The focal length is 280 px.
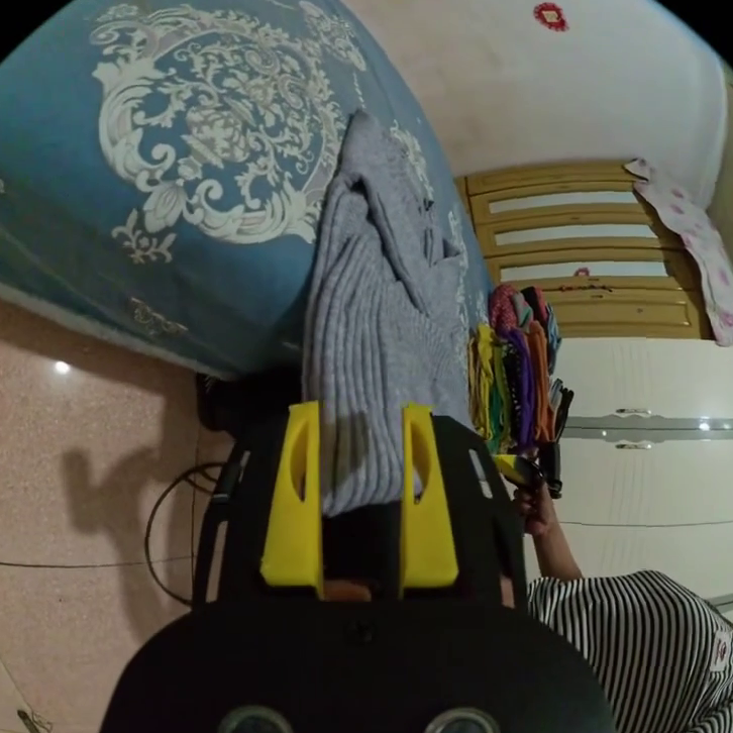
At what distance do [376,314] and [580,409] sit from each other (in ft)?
6.288

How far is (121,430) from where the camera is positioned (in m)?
0.559

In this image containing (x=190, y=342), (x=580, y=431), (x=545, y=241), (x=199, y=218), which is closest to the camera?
(x=199, y=218)

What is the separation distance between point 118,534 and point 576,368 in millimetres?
2502

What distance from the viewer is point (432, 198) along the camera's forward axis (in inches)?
32.97

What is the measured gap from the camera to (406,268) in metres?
0.475

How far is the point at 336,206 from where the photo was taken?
13.75 inches

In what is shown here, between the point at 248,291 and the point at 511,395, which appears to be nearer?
the point at 248,291

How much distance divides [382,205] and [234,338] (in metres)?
0.302

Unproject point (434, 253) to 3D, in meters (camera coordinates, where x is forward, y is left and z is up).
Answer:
(0.680, -0.168, 0.284)

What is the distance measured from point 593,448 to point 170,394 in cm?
224.4

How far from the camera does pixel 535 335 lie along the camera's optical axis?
987mm

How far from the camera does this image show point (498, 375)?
38.92 inches

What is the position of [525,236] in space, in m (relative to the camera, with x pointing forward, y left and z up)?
(2.297, -1.455, 1.253)

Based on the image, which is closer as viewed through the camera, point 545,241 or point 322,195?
point 322,195

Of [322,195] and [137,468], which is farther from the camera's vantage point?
[137,468]

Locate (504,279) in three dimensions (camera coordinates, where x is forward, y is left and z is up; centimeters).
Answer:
(228.2, -118.6, 79.2)

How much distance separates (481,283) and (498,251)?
126.0 centimetres

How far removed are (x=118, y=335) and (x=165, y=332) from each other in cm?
12.8

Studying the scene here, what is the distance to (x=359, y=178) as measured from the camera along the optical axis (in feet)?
1.261

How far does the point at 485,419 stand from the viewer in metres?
0.934

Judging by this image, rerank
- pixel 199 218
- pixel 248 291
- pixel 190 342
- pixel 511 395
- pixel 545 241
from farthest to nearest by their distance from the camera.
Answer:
pixel 545 241
pixel 511 395
pixel 190 342
pixel 248 291
pixel 199 218

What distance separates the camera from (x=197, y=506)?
27.71 inches
